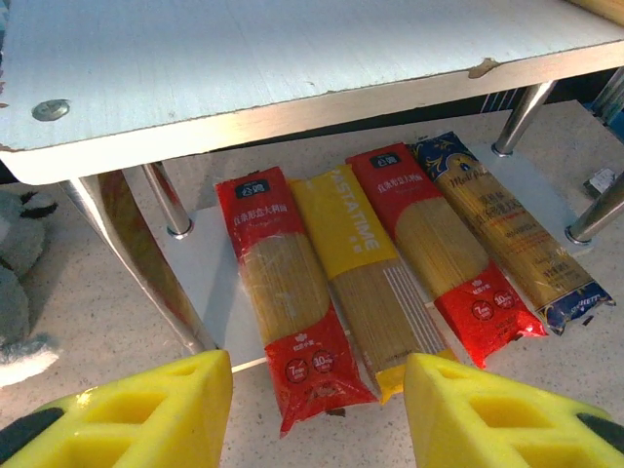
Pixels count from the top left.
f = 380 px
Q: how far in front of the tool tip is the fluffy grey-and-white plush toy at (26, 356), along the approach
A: 19.1 centimeters along the approach axis.
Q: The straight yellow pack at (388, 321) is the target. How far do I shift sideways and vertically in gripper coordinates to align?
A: To center the straight yellow pack at (388, 321) on the tool axis, the gripper moves 6.8 centimeters to the right and 16.8 centimeters down.
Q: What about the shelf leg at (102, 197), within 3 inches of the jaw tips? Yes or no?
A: No
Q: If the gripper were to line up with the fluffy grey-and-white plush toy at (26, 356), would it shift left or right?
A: Left.
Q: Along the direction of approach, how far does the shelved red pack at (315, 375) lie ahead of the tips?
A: I'd say 16.3 centimeters.
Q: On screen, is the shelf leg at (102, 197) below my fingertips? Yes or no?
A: No.
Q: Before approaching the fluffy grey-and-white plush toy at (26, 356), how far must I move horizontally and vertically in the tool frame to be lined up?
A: You'd move 27.5 centimeters to the left and 19.2 centimeters down.
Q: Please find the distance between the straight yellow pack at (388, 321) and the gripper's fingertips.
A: Around 28.6 centimeters, I'd say.
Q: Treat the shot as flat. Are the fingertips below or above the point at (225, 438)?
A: In the shot, the fingertips are above the point at (225, 438).
